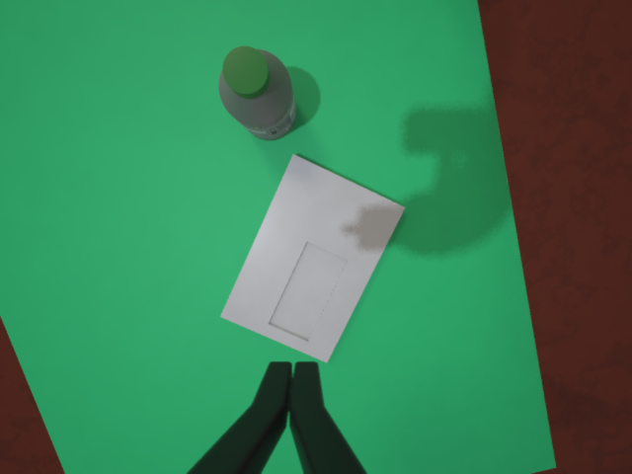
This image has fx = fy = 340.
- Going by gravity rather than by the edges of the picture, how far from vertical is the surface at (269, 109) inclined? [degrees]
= 31
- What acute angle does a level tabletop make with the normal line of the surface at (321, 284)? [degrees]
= 90
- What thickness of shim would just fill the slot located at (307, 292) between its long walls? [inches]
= 2
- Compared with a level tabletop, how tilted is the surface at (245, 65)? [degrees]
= 0
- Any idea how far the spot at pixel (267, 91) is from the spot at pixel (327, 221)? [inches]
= 6
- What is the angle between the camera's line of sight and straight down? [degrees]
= 8
